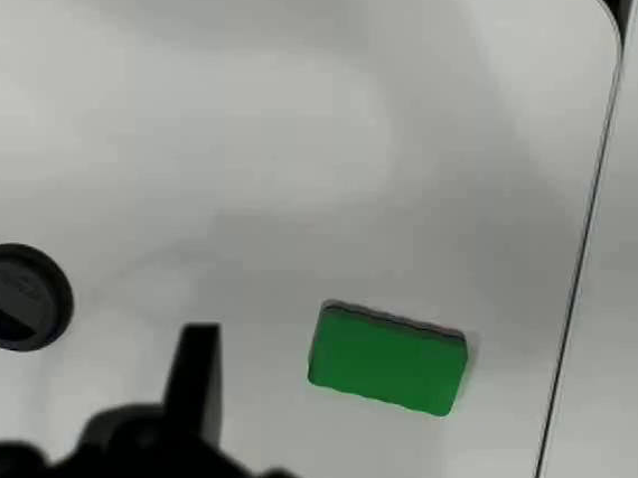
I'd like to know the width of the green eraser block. Approx. 61 mm
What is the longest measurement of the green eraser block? Approx. 106 mm
